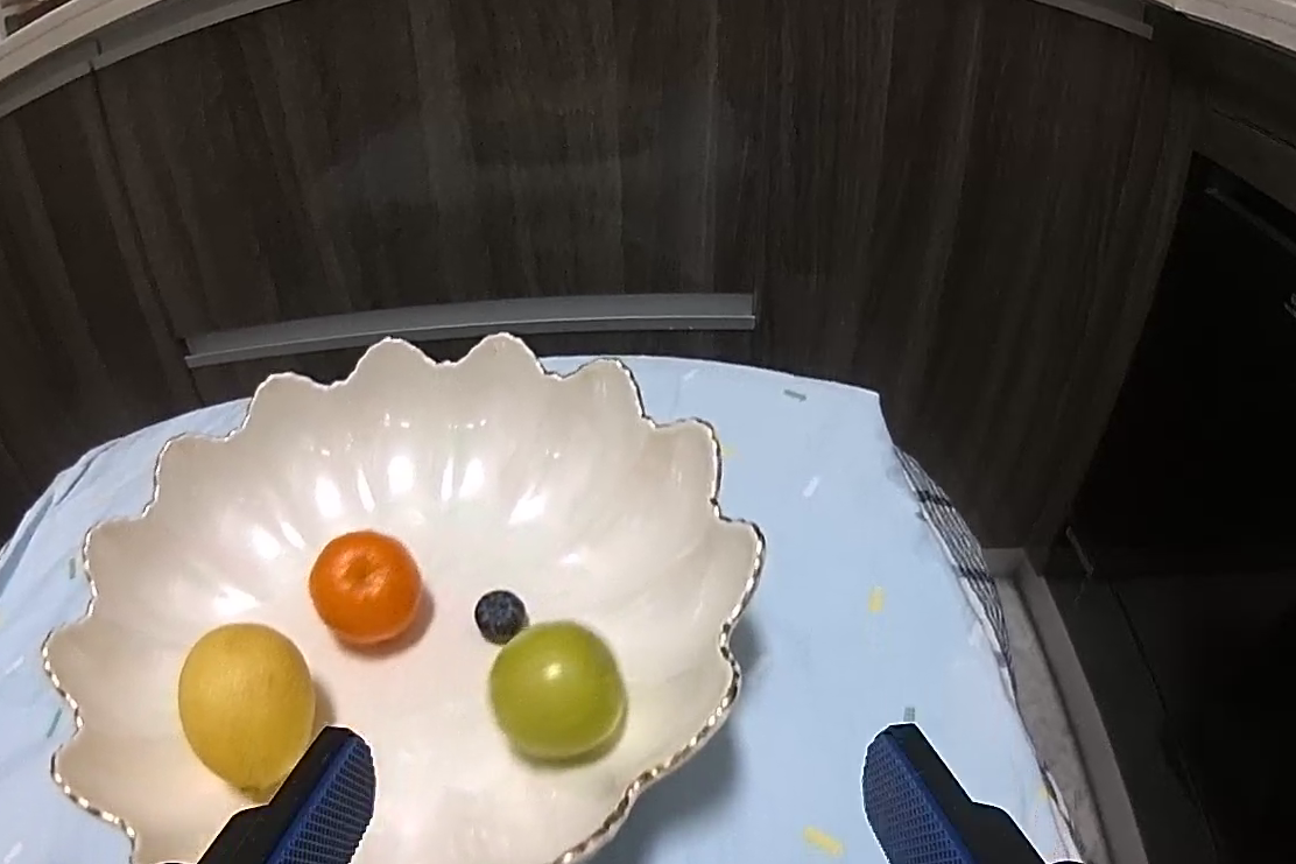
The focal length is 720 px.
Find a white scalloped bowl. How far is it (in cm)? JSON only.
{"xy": [520, 477], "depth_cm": 33.5}
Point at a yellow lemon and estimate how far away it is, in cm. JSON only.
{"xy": [247, 693], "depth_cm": 22.0}
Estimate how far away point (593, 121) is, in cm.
49.6
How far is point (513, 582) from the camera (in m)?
0.314
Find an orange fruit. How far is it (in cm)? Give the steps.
Pixel: (364, 577)
Opposite edges: (340, 535), (392, 639)
Size in pixels = sqrt((392 - 340)^2 + (639 - 535)^2) = 116 px
Physical size ≈ 4.7 cm
Depth = focal length * physical size / size in pixels = 720 * 4.7 / 116 = 29.2 cm
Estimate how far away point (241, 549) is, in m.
0.314
